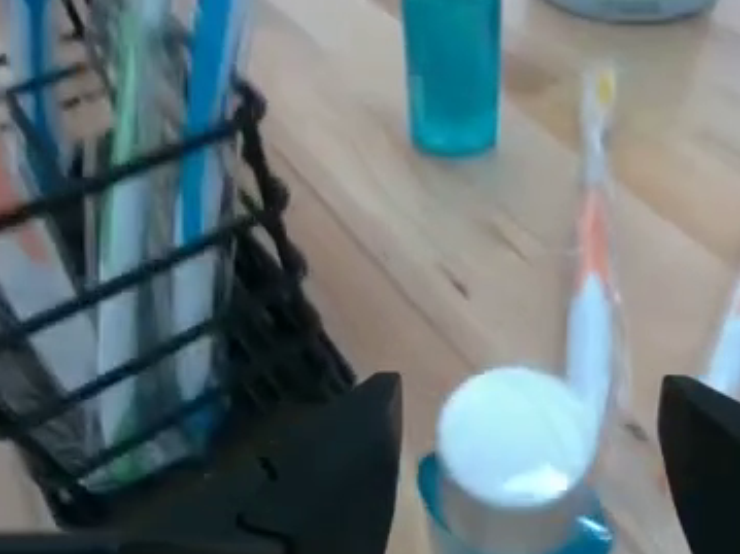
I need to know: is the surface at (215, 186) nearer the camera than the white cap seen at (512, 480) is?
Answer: no
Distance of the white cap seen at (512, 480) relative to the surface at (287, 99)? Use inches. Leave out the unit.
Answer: 9.9
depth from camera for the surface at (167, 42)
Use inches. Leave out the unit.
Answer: 5.3
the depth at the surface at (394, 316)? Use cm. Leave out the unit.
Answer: 22.3
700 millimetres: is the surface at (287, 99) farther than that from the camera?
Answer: no
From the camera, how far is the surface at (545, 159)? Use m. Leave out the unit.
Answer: 0.267
